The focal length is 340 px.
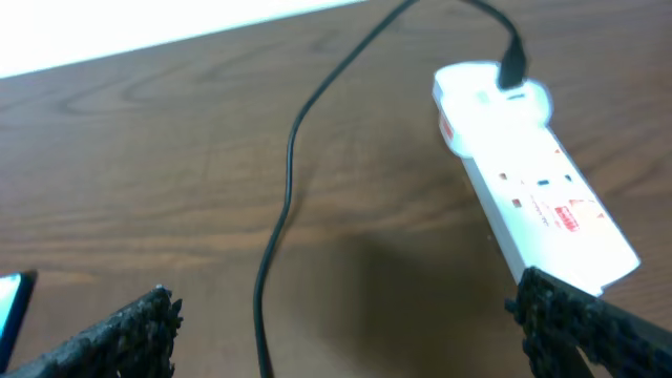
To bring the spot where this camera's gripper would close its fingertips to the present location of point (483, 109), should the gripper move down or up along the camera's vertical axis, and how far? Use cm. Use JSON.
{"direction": "up", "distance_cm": 8.7}

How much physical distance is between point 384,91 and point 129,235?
0.27 m

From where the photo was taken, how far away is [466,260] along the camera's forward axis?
0.753 feet

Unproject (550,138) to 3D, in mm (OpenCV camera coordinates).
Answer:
(160, -36, 248)

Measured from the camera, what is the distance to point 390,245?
0.805 feet

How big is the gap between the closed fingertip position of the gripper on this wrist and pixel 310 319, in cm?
14.1

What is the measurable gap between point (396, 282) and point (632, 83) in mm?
278

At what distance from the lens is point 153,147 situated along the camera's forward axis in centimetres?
35.0

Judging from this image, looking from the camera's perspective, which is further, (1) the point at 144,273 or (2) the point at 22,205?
(2) the point at 22,205

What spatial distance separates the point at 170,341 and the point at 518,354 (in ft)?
0.31

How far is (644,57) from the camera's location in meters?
0.31

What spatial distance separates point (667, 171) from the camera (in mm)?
244

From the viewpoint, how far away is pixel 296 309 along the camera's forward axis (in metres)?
0.23

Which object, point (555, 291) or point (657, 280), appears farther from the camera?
point (657, 280)

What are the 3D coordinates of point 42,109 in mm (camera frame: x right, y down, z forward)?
(-368, -99, 428)

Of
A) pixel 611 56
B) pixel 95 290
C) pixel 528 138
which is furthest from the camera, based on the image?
pixel 611 56

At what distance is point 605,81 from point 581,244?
0.19m

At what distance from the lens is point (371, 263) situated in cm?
24.0

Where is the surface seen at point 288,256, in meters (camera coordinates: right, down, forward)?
(-0.033, 0.052, 0.254)

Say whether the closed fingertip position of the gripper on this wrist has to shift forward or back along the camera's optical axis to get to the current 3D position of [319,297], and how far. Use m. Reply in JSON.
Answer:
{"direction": "forward", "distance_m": 0.137}

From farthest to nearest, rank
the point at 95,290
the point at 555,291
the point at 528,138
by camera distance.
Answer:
the point at 95,290, the point at 528,138, the point at 555,291

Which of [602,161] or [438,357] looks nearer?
[438,357]

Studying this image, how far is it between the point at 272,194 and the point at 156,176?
12.3 centimetres

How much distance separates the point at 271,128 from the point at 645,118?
1.051ft

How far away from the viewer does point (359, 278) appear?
23.5cm

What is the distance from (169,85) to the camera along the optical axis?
0.41m

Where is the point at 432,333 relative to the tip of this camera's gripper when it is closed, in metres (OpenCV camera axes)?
(0.061, 0.054, 0.113)
